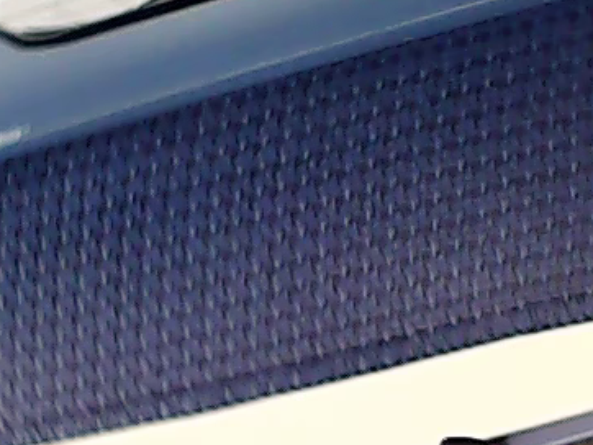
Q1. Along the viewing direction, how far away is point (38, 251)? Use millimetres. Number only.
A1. 255

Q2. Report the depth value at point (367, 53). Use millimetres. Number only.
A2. 245

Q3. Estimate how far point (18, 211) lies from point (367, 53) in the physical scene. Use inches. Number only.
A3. 3.5

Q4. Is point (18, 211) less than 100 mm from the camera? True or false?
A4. False

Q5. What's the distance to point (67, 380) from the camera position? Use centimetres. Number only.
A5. 25.7

